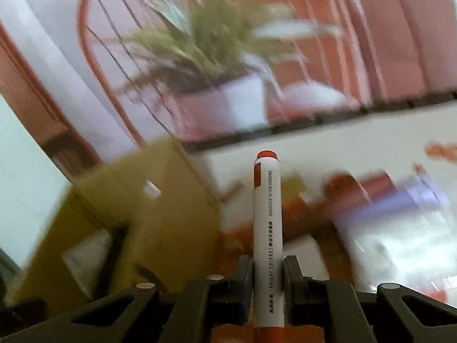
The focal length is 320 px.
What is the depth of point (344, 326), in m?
0.067
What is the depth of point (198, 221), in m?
0.278
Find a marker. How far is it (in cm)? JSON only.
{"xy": [269, 305], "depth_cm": 12.1}
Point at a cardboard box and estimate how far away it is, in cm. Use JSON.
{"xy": [171, 240], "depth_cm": 23.1}
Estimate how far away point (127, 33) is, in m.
0.383
